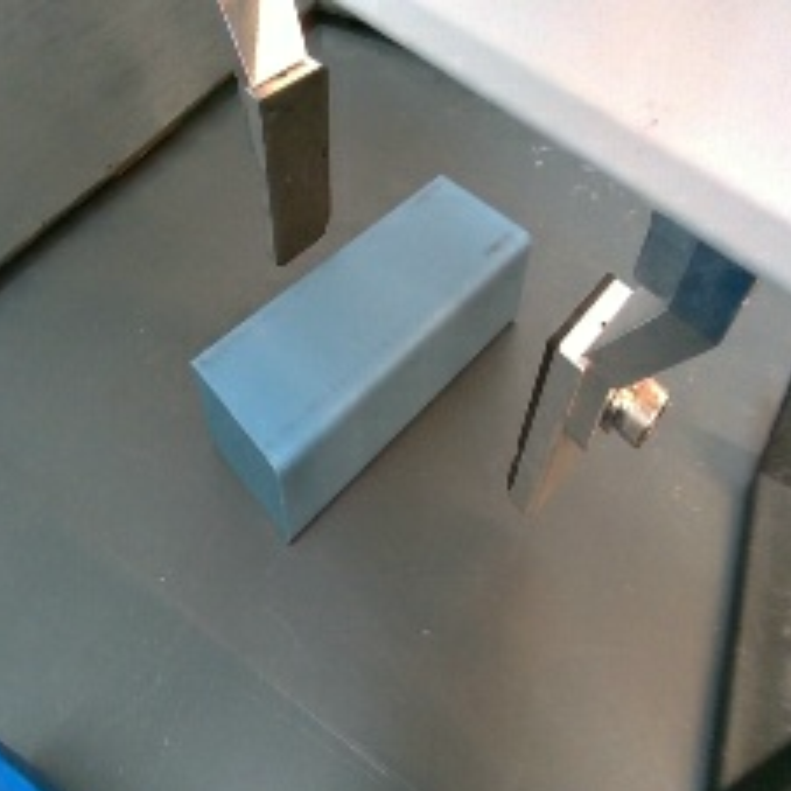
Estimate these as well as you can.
Operator: length the light blue block at pixel (309,386) please
Robot: 10.1 cm
